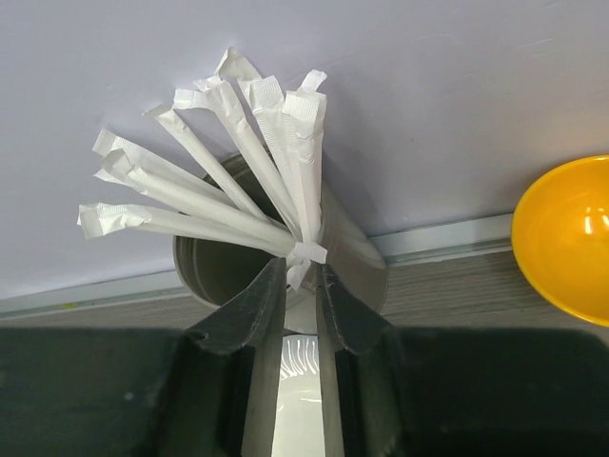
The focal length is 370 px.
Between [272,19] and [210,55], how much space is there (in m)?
0.04

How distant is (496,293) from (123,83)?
11.36 inches

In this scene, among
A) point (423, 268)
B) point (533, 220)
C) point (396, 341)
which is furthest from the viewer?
point (423, 268)

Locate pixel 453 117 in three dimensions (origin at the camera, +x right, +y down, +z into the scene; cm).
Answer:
(8.4, -6.3, 21.1)

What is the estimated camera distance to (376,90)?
19.1cm

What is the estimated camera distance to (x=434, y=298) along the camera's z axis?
0.31 meters

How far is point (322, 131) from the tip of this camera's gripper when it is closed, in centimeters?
5.8

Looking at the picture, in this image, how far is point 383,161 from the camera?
0.25 meters

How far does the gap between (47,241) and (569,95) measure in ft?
1.46

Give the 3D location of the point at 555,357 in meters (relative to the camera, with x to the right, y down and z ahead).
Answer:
(0.022, 0.011, 0.033)

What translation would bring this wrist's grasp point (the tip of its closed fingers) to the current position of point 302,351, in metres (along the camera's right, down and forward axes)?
(0.000, 0.078, 0.140)

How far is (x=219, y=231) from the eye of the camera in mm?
230

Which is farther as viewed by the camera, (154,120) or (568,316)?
(568,316)

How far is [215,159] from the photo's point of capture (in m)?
0.23

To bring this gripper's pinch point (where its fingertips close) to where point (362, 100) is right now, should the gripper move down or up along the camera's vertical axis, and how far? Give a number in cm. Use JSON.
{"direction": "up", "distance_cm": 8.6}

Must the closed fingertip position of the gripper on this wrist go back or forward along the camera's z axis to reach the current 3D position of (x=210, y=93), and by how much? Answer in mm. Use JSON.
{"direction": "forward", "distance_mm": 28}

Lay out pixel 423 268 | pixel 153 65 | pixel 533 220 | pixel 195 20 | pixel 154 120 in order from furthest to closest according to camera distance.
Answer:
pixel 423 268 > pixel 533 220 > pixel 154 120 > pixel 153 65 > pixel 195 20

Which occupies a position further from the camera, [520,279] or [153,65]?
[520,279]

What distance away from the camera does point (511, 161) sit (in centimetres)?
25.3

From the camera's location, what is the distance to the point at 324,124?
0.22 m

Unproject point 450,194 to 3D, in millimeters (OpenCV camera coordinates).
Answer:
(115, -26, 296)

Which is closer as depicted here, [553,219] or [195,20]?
[195,20]

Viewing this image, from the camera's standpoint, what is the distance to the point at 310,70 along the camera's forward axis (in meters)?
0.18

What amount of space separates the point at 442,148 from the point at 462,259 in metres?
0.11

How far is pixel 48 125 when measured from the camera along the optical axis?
21.0cm

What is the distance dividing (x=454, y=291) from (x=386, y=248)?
0.246ft

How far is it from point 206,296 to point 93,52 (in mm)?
137
